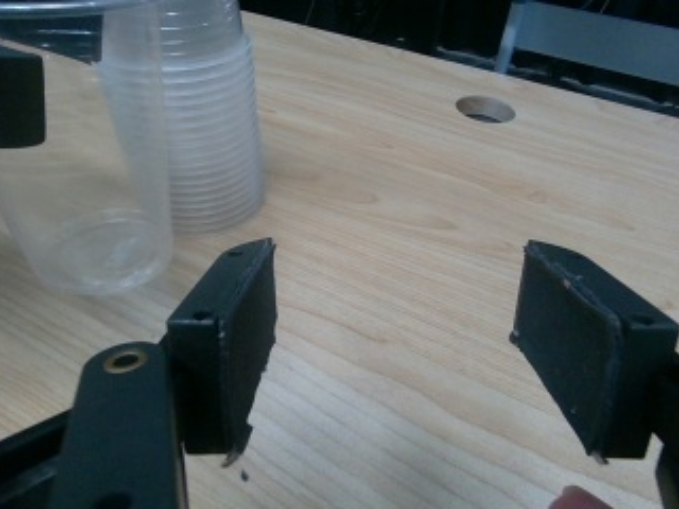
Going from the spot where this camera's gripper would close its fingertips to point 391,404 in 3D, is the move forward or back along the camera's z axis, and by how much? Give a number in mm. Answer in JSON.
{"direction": "forward", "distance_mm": 72}

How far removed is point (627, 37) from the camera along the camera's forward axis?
1359 millimetres

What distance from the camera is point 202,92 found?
204 mm

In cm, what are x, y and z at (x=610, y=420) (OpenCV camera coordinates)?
(4.2, 2.6, 7.0)

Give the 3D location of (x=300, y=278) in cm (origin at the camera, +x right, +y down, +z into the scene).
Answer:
(-1.9, 1.2, 23.2)

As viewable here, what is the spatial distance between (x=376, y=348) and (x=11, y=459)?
0.505ft

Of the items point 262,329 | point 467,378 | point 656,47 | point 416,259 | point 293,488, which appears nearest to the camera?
point 262,329

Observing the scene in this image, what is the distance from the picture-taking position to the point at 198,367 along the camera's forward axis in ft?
0.233

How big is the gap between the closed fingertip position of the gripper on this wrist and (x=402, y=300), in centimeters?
11.5

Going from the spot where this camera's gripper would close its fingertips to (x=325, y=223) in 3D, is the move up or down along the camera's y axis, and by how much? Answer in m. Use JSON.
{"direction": "up", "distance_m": 0.024}

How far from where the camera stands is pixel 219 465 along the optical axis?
165mm

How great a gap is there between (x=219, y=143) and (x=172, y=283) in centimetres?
7.2

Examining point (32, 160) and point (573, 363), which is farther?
point (32, 160)

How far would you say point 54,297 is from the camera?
0.216 m

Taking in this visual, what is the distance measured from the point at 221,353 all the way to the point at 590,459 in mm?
163

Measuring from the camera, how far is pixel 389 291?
0.749ft

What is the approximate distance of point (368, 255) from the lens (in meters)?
0.246

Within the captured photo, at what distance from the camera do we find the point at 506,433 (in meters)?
0.177

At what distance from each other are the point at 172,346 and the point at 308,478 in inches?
4.45

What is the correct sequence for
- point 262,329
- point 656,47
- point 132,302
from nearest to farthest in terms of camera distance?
1. point 262,329
2. point 132,302
3. point 656,47

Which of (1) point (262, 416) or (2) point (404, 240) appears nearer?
(1) point (262, 416)

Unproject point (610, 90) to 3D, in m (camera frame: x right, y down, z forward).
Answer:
(1.088, -0.661, 1.812)

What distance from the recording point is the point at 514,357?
7.99 inches

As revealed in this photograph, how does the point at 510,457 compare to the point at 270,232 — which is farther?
the point at 270,232

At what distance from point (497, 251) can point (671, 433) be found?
196 millimetres

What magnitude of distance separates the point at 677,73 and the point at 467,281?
1.579 metres

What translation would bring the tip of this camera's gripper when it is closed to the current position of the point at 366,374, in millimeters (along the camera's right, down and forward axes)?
(0, 44, 82)
